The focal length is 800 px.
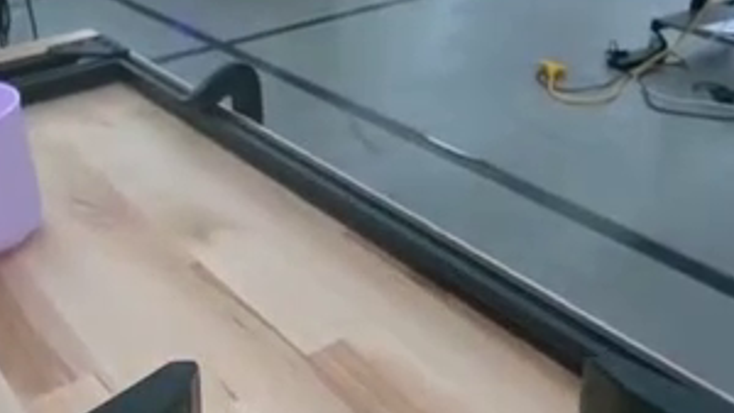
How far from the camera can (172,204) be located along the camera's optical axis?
546 millimetres

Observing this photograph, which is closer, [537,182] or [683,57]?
[537,182]

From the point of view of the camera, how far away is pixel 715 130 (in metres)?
2.72

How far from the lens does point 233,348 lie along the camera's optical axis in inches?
16.25

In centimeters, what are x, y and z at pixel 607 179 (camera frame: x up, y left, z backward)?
(7.7, -71.2, -241.9)

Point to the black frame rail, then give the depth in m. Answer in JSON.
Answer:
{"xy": [331, 179], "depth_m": 0.547}

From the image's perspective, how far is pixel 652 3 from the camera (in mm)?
3858

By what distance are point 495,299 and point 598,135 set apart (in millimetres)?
2372

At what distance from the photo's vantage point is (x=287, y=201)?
0.55 m

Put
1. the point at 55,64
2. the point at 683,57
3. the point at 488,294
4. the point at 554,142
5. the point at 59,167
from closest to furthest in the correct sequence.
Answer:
the point at 488,294 < the point at 59,167 < the point at 55,64 < the point at 554,142 < the point at 683,57

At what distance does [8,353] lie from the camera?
406 mm

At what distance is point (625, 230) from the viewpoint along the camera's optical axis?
2.16 metres

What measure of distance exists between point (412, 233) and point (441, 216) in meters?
1.73

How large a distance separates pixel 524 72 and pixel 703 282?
1.40 meters

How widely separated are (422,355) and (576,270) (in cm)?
167.0

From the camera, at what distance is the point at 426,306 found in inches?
17.50

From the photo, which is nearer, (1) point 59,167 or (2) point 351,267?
(2) point 351,267

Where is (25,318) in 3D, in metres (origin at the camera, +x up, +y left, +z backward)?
(-0.063, 0.192, -0.431)
